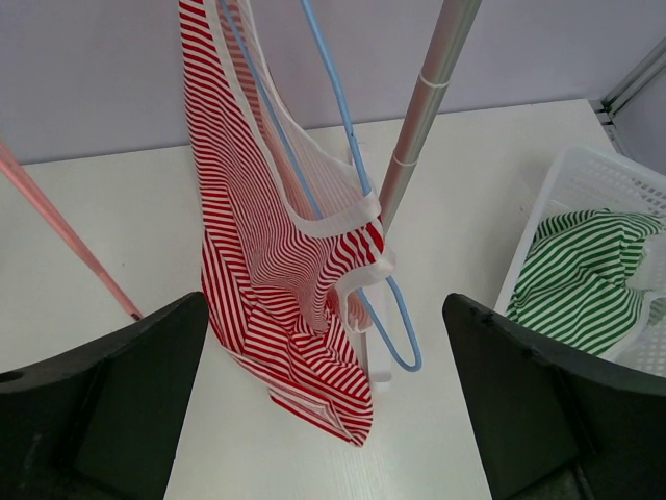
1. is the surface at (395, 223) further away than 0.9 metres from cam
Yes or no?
no
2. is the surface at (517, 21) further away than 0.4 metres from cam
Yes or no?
yes
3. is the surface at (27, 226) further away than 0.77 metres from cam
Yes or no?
no
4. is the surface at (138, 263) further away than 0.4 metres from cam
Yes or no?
yes
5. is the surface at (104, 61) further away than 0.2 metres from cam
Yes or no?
yes
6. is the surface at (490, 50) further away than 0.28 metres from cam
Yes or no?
yes
